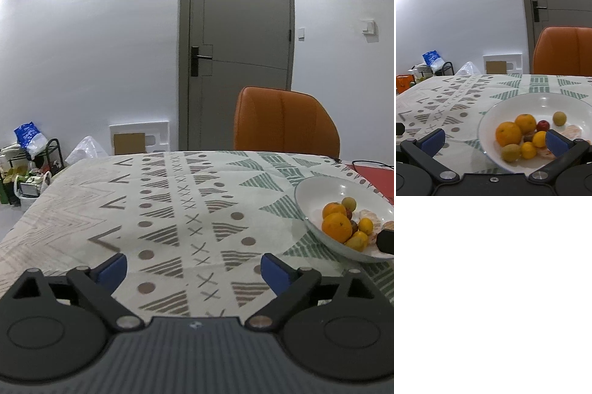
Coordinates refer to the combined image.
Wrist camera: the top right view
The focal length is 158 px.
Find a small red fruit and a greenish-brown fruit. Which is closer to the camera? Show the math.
Small red fruit: pixel (543, 125), depth: about 24.7 cm
Greenish-brown fruit: pixel (511, 152), depth: about 20.0 cm
Compare the depths: 20.0 < 24.7
Closer to the camera: greenish-brown fruit
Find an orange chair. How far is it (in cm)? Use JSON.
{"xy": [578, 52], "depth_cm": 67.4}
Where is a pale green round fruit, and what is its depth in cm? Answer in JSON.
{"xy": [560, 119], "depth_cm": 25.7}
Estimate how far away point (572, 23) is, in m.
1.35
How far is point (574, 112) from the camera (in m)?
0.26
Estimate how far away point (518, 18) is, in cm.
152.3
